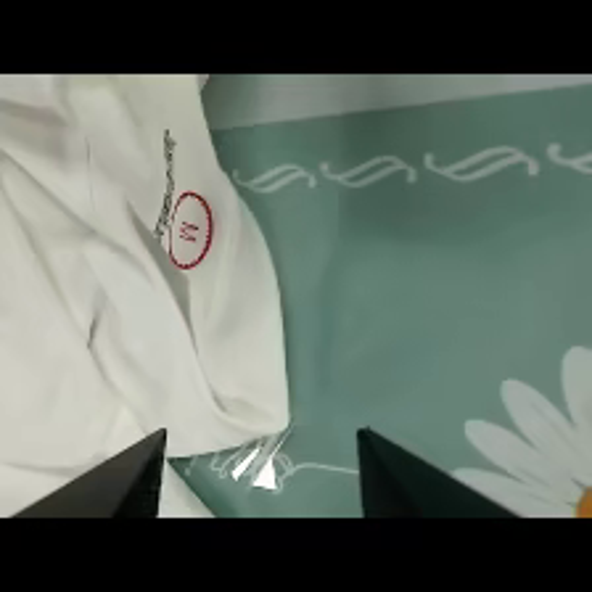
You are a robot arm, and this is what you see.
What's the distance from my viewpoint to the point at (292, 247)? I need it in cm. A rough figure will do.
23
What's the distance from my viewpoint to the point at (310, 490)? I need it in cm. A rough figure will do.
27
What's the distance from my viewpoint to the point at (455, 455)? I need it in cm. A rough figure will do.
23
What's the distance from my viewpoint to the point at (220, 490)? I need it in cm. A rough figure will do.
29
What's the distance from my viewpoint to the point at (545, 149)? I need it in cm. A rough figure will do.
18
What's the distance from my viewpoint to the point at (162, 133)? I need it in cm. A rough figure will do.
24
